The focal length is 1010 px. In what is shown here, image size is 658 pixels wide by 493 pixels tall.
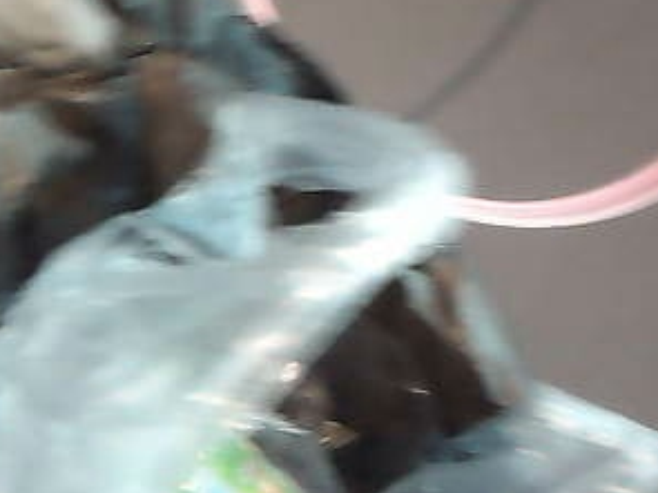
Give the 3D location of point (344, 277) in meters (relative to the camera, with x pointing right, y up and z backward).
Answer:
(0.002, -0.005, -0.161)

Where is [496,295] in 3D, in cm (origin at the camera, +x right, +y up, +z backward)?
(9.8, -2.9, -60.0)

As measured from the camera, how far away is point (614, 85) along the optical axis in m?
0.53

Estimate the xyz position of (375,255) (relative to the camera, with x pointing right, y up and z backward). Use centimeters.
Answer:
(0.7, -0.1, -16.2)

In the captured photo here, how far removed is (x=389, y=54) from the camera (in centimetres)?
58.3

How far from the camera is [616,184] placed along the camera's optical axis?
1.777 feet

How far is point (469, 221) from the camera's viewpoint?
1.945 ft

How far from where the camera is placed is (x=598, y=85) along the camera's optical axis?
529 millimetres

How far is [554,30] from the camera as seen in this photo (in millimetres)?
531

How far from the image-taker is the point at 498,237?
1.925ft

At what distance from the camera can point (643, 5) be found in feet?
1.66

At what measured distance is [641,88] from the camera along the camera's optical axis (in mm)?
518
